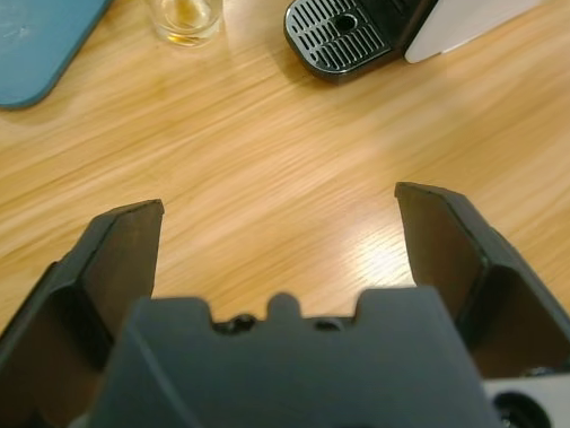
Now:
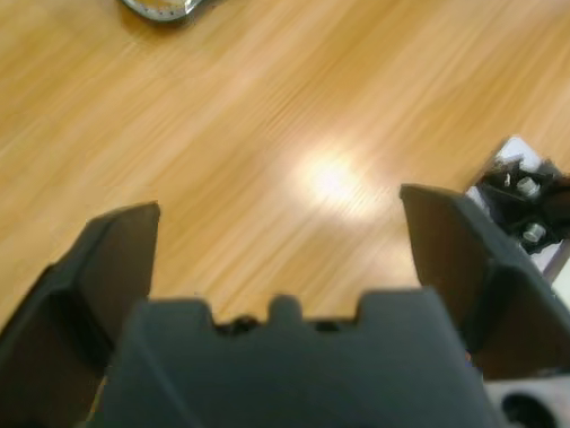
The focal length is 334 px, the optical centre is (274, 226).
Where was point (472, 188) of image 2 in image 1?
out of view
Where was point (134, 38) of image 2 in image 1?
[292, 83]
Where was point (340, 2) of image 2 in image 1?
[487, 93]
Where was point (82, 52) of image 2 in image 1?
[245, 84]
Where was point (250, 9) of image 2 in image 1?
[400, 81]
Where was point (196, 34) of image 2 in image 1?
[346, 92]
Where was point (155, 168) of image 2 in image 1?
[277, 199]
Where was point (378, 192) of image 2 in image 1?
hidden
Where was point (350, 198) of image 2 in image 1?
hidden
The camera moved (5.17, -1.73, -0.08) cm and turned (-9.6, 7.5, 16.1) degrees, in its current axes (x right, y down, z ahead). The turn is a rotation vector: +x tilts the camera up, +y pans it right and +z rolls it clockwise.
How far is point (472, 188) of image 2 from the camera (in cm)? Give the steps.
In image 1: out of view, so can't triangulate
Estimated depth ≈ 32.7 cm
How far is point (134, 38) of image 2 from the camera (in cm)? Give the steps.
In image 1: (292, 83)
Lens distortion: small
Without the rotation = (292, 83) rotated by (9.6, -7.5, -16.1) degrees = (195, 17)
Parallax in x = 195 − 134 = 61 px
Pixels from centre = 195 − 274 = -79 px
Depth = (focal length × move right − pixels from centre × move ahead) / parallax = (334 × 5.17 − (-79) × (-0.08)) / 61 = (1726.78 − 6.32) / 61 = 1720.46 / 61 = 28.2 cm
